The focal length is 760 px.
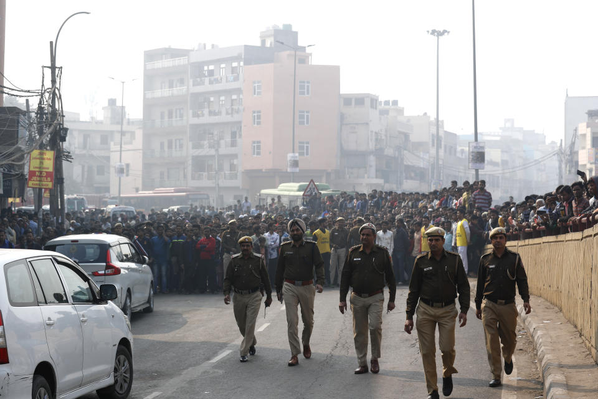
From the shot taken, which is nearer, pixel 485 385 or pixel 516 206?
pixel 485 385

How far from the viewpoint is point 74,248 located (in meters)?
13.9

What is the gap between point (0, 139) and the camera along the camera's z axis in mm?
32188

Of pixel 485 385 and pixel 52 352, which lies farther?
pixel 485 385

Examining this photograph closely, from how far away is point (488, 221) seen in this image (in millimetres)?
21094

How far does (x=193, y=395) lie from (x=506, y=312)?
3708 mm

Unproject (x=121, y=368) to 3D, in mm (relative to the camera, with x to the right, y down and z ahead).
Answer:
(-1848, 1757, 7910)

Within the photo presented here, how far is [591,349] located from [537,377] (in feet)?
2.48

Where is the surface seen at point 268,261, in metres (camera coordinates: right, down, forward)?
(-0.88, 1.78, 21.84)

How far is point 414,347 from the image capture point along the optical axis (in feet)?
37.8

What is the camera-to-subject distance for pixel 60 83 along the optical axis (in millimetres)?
27688

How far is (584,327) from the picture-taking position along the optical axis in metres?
10.1

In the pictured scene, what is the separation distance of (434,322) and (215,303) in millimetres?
10554

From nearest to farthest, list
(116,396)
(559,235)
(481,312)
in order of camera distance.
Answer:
(116,396)
(481,312)
(559,235)

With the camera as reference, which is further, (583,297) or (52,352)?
(583,297)

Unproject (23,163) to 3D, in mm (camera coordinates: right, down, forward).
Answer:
(-9307, -1230, 25703)

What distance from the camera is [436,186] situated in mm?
71562

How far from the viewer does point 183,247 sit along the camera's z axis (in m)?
20.9

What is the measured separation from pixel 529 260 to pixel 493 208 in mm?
3650

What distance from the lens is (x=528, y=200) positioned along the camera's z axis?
20422 millimetres

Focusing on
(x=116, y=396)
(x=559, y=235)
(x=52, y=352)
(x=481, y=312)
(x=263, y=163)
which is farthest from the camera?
(x=263, y=163)

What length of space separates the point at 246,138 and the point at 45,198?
20.7m

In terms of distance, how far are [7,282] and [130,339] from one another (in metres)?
2.66
